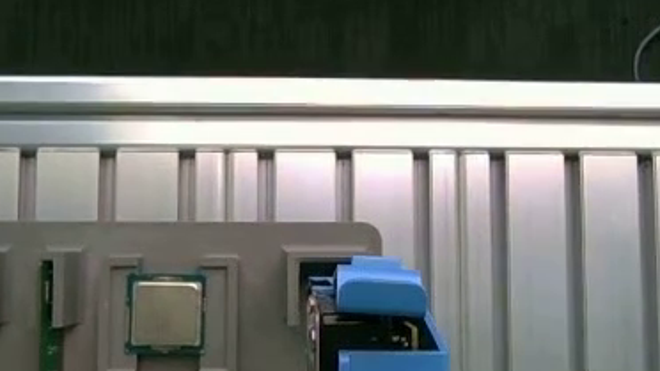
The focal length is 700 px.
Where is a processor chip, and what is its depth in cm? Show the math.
Pixel: (164, 304)
Edge pixels: (164, 354), (166, 276)
Size in the image = sqrt((166 - 164)^2 + (354 - 276)^2) = 78 px
Real size: about 3.7 cm
Depth = focal length * real size / size in the image = 700 * 3.7 / 78 = 33.2 cm
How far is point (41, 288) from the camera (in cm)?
31.4
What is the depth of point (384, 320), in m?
0.134
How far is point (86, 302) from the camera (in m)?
0.337
